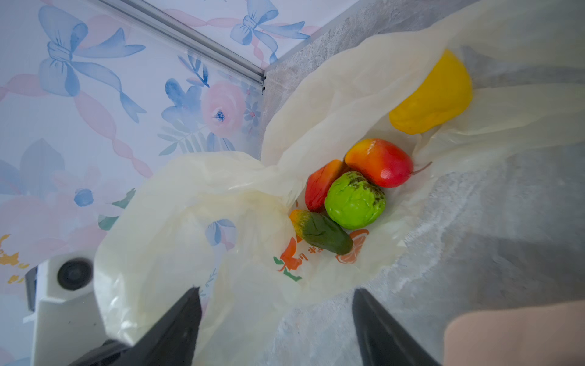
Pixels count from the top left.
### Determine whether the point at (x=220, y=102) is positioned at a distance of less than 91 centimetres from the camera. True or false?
true

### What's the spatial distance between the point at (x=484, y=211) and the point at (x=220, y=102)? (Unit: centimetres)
55.0 centimetres

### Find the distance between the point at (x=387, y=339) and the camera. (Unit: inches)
2.7 inches

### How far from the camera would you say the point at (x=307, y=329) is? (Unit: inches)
13.8 inches

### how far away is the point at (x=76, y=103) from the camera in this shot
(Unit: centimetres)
37.1 centimetres

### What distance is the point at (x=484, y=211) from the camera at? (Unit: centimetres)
20.0 centimetres

